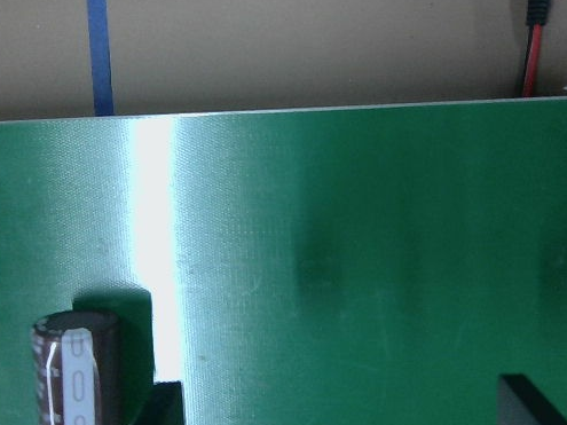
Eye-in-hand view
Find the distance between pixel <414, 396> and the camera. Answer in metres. 0.195 m
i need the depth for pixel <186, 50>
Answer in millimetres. 254 mm
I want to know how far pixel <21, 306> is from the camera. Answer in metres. 0.216 m
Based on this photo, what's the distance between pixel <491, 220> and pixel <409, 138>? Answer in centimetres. 4.0 cm
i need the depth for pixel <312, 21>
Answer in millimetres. 242 mm
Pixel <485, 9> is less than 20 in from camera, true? yes
